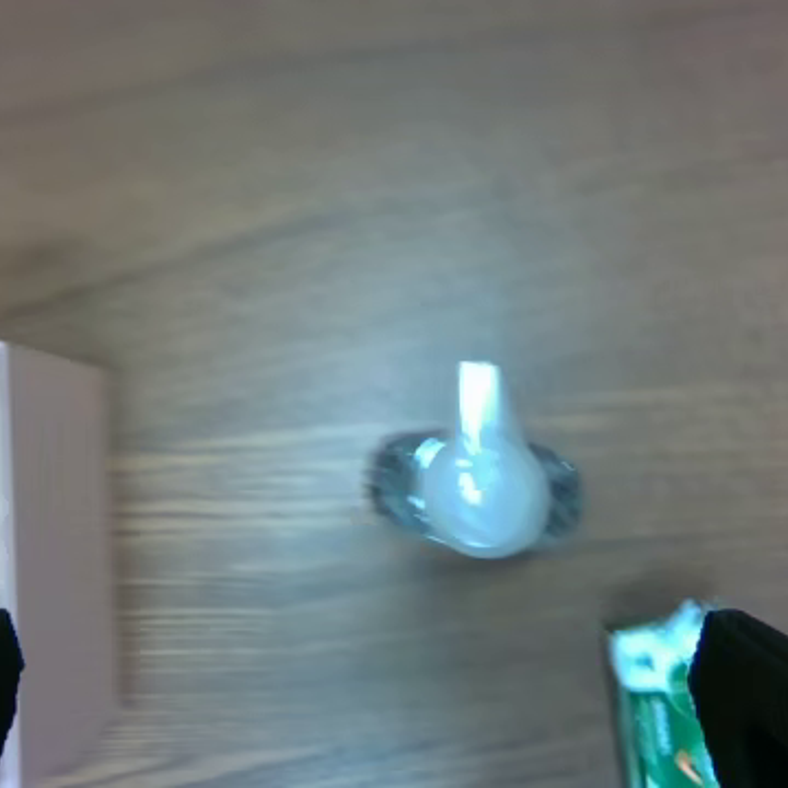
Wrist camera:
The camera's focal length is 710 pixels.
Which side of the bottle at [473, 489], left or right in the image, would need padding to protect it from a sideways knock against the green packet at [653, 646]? Right.
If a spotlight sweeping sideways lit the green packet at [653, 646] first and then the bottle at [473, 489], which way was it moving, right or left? Left.
